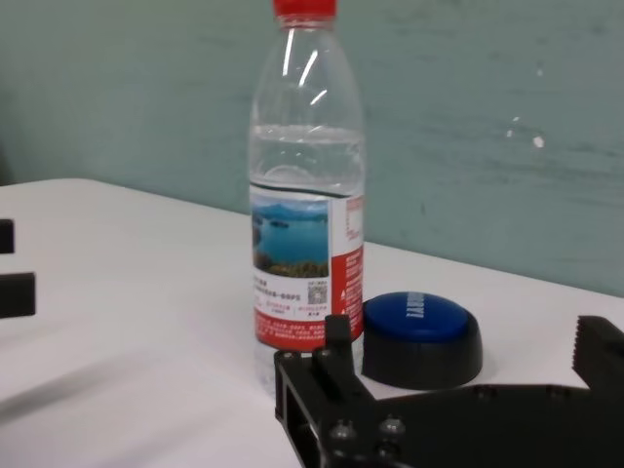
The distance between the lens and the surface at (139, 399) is 0.337 m.
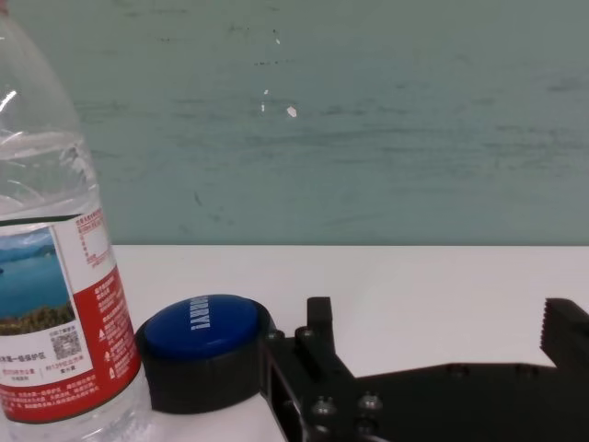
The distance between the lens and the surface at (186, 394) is 0.287 m.
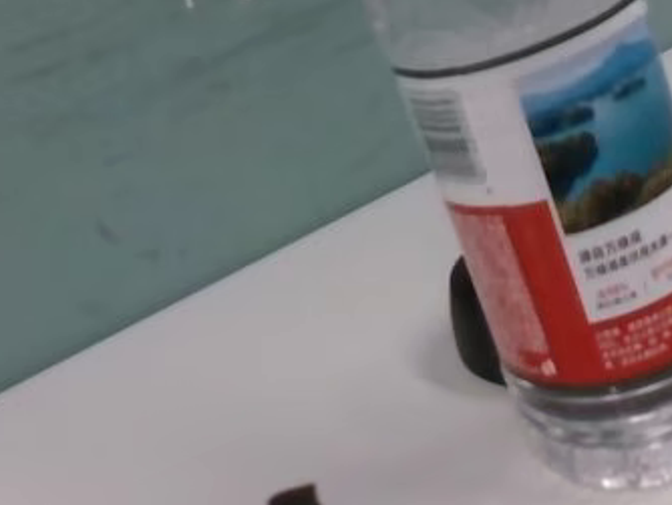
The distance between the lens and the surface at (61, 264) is 0.550 m.
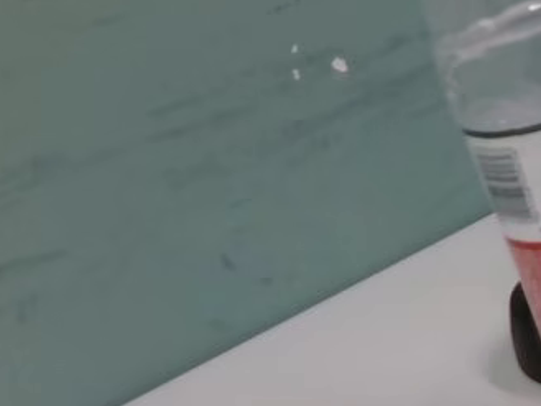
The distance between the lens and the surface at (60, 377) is 0.545 m.
